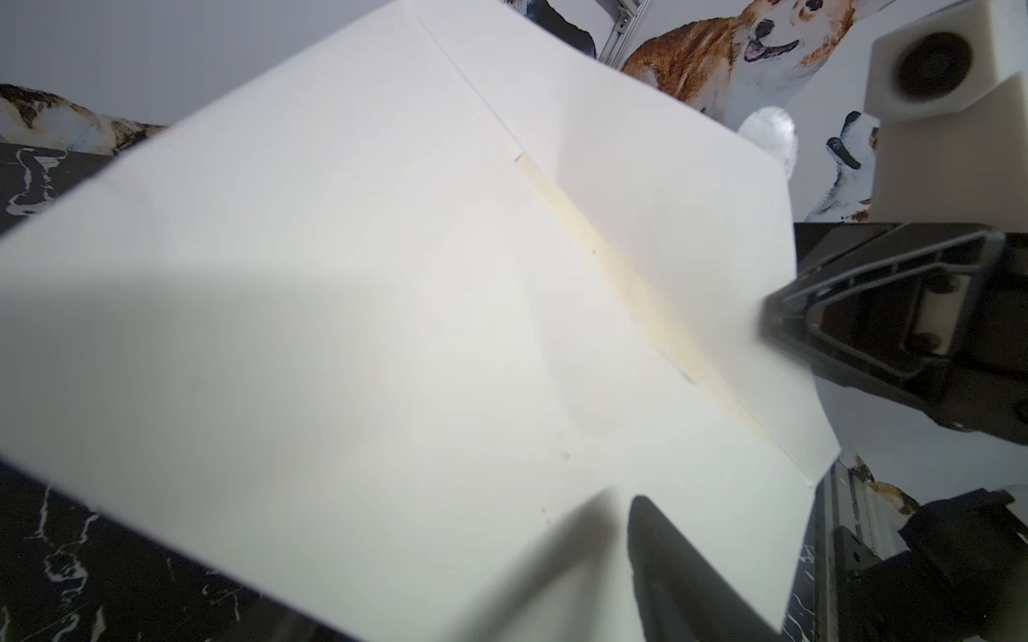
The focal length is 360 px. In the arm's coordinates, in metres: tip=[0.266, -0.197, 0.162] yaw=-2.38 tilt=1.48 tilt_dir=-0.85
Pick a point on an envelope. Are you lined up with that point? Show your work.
Envelope: at (380, 324)
Spot straight below the gripper: (503, 515)
Gap right in the image ≈ -0.045 m
Gap up in the image ≈ 0.002 m
Image right, in the arm's axes = (cos(yaw), sin(yaw)) = (cos(-2.38), sin(-2.38)) = (-0.724, -0.690)
Image up, in the arm's axes = (-sin(yaw), cos(yaw)) = (0.690, -0.724)
Move = gap right * image right + gap up * image up = -0.045 * (-0.724, -0.690) + 0.002 * (0.690, -0.724) = (0.034, 0.030) m
Goal = tip + move = (0.266, -0.197) + (0.034, 0.030) = (0.300, -0.167) m
Length of the move = sqrt(0.034^2 + 0.030^2) = 0.045 m
Lined up (within 0.02 m)? 0.045 >= 0.02, so no
